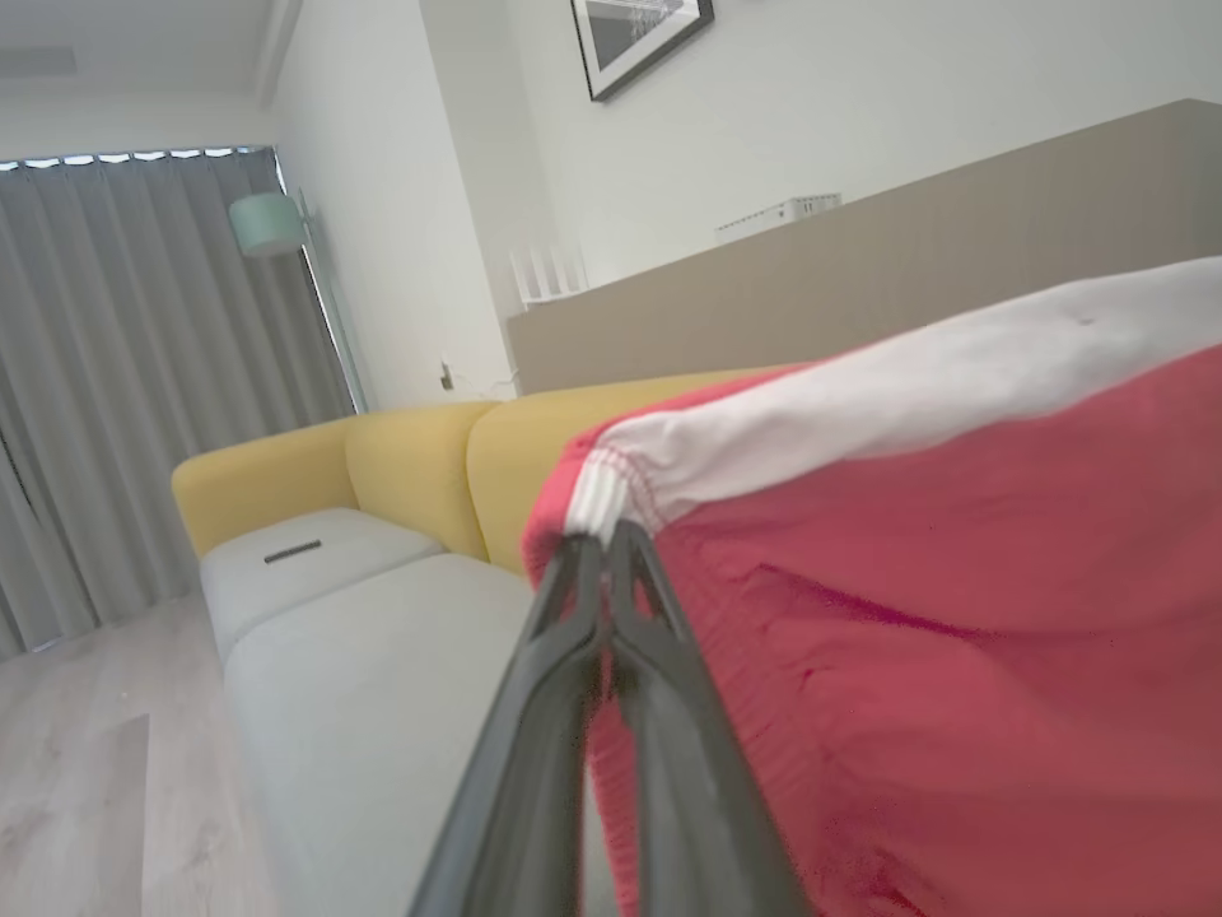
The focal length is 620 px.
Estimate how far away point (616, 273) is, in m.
1.760
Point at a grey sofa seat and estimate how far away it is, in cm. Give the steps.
Position in the image: (252, 587)
Endpoints: (209, 609), (384, 521)
Size in the image = sqrt((384 - 209)**2 + (609 - 521)**2) = 196 px
Physical size ~ 52.7 cm
Distance = focal length * physical size / size in the image = 620 * 52.7 / 196 = 166.7 cm
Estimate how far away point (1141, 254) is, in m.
0.651
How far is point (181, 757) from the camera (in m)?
1.529
